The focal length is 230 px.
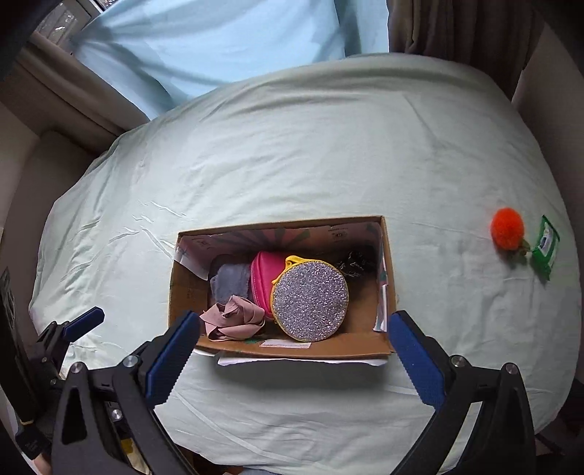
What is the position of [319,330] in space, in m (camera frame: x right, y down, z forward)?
(0.038, 0.106, 0.278)

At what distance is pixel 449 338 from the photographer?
261 mm

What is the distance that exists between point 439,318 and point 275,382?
277 mm

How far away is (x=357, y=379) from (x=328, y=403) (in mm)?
61

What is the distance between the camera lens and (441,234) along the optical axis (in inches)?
12.23

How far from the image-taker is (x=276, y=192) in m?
0.417

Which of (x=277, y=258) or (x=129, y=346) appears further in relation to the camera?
(x=129, y=346)

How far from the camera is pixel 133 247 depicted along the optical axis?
19.78 inches

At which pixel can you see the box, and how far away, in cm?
(182,292), 32.7 cm

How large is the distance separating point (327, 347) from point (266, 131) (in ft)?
1.525

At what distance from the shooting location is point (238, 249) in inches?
14.71

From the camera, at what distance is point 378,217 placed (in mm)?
255

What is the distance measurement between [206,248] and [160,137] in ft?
1.833

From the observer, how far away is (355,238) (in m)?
0.303

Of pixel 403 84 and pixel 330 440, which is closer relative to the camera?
pixel 330 440

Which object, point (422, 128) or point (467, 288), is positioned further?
point (422, 128)

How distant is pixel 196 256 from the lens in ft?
1.198

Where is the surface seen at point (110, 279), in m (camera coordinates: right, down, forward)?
(-0.534, 0.090, 0.503)
